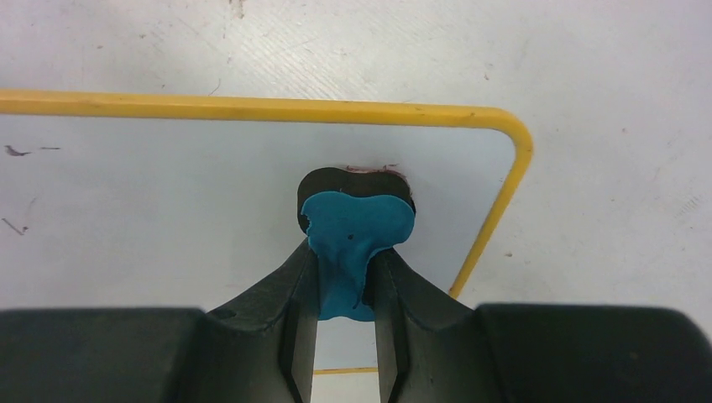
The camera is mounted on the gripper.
farther from lens, the blue eraser at (353, 222) or the surface at (617, 342) = The blue eraser at (353, 222)
the surface at (634, 236) z-depth = 10.6 in
the surface at (248, 99) depth (from camera) = 10.5 in
